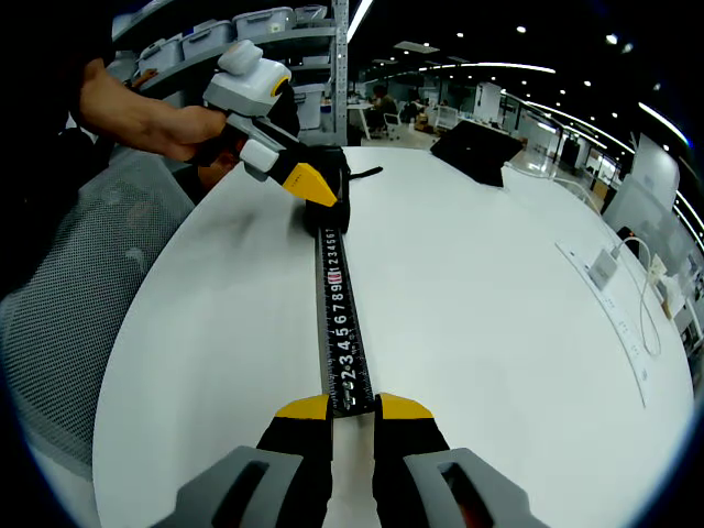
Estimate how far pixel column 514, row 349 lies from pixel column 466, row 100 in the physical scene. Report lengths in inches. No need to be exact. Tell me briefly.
My estimate is 241 in.
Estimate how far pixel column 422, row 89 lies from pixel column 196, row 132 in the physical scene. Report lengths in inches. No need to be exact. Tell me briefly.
My estimate is 236 in.
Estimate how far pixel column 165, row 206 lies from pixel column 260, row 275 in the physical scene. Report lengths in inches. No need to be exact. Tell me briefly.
My estimate is 10 in.
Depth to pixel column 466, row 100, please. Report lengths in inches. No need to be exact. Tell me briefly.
That's 148 in.
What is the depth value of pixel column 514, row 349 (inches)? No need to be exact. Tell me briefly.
Maybe 6 in.
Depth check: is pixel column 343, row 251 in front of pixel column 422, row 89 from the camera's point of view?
Yes.
